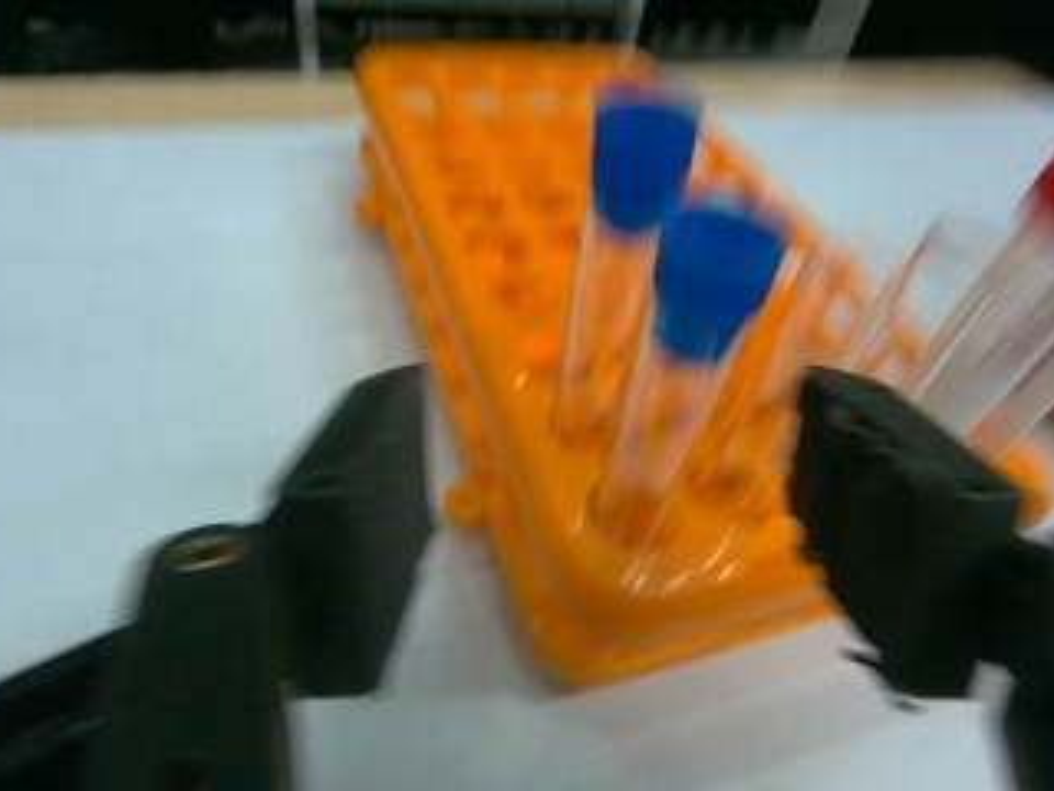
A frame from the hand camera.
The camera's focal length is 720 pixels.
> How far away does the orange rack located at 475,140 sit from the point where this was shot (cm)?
Estimated at 23.9 cm.
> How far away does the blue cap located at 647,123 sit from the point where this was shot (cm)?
Estimated at 10.0 cm.
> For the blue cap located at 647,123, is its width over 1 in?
no
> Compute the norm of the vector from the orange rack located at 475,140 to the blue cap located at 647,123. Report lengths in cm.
15.2 cm or so.
